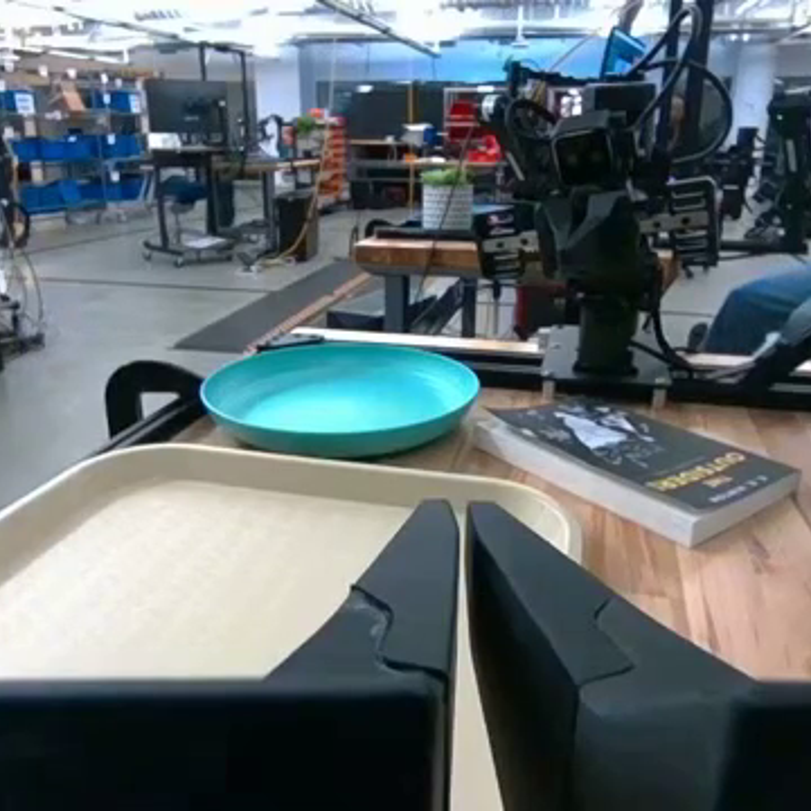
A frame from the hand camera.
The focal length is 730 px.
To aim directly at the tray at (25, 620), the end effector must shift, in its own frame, down.
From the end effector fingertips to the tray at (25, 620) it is 37.1 centimeters.
